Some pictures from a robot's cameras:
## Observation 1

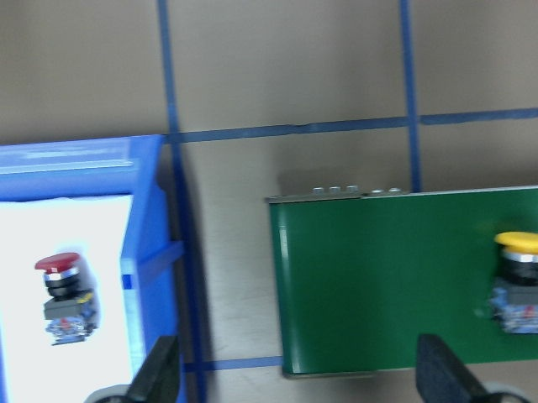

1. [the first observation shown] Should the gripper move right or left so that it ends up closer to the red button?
left
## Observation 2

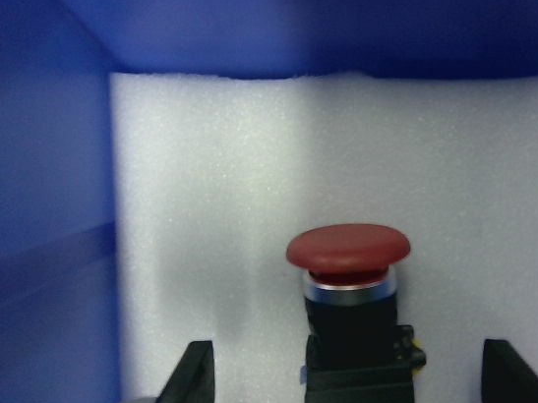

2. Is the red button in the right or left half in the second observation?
right
